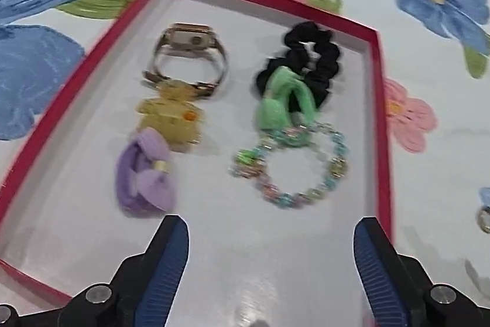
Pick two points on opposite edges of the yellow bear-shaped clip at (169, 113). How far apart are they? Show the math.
Real size ≈ 4.1 cm
Endpoints: (169, 79), (169, 144)
Size in pixels = 144 - 79 = 65 px
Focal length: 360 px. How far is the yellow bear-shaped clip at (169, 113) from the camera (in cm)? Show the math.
Distance from the camera = focal length × real size / size in pixels = 360 × 4.1 / 65 = 22.7 cm
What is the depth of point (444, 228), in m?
0.247
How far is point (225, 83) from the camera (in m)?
0.269
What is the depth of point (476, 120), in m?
0.340
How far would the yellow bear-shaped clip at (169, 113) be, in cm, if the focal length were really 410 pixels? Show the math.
Distance from the camera = focal length × real size / size in pixels = 410 × 4.1 / 65 = 25.9 cm
